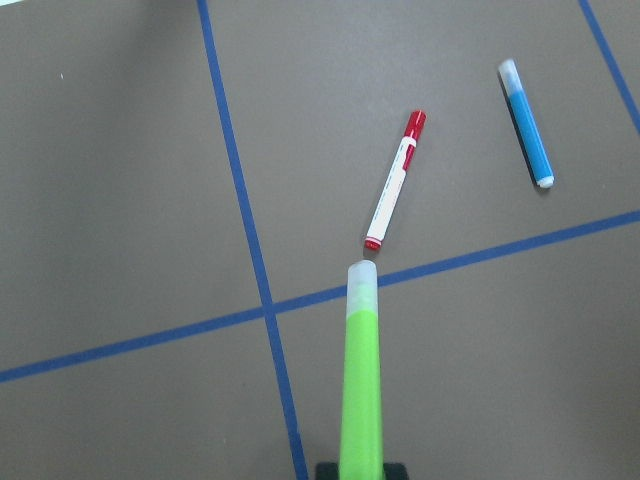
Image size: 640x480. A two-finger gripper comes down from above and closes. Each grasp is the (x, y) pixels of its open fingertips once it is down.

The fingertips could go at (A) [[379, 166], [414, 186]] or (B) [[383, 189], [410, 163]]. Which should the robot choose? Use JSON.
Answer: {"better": "A", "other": "too_narrow"}

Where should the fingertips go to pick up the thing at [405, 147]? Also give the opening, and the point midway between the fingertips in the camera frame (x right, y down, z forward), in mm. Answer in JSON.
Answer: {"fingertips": [[377, 174], [413, 185]], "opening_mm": 36, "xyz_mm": [73, -56, 444]}

